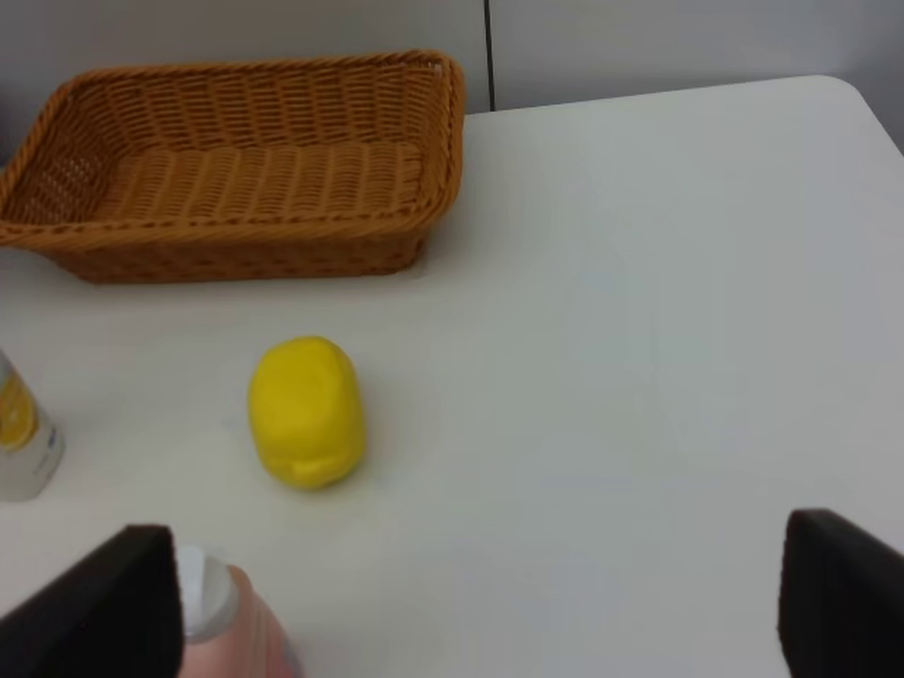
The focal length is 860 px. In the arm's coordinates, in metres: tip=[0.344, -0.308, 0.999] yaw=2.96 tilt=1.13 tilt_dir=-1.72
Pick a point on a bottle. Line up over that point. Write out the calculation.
Bottle: pixel (226, 636)
Where the gripper would land: below the image
Error right in the image ≈ -0.087 m
Error up in the image ≈ 0.067 m
Image right, in the arm's axes = (cos(yaw), sin(yaw)) = (cos(2.96), sin(2.96)) = (-0.984, 0.181)
Image up, in the arm's axes = (-sin(yaw), cos(yaw)) = (-0.181, -0.984)
Move = error right × image right + error up × image up = -0.087 × (-0.984, 0.181) + 0.067 × (-0.181, -0.984) = (0.073, -0.082) m
Target = tip + move = (0.344, -0.308) + (0.073, -0.082) = (0.417, -0.390) m
Length of the move = √(0.073² + (-0.082)²) = 0.110 m
Lined up to begin with (within 0.02 m)? 0.110 ≥ 0.02, so no
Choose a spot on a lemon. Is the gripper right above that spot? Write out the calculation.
Lemon: pixel (307, 411)
Where the gripper would land: below the image
Error right in the image ≈ -0.078 m
Error up in the image ≈ 0.191 m
Image right, in the arm's axes = (cos(yaw), sin(yaw)) = (cos(2.96), sin(2.96)) = (-0.984, 0.181)
Image up, in the arm's axes = (-sin(yaw), cos(yaw)) = (-0.181, -0.984)
Move = error right × image right + error up × image up = -0.078 × (-0.984, 0.181) + 0.191 × (-0.181, -0.984) = (0.042, -0.202) m
Target = tip + move = (0.344, -0.308) + (0.042, -0.202) = (0.386, -0.510) m
Length of the move = √(0.042² + (-0.202)²) = 0.206 m
Lined up (within 0.02 m)? 0.206 ≥ 0.02, so no
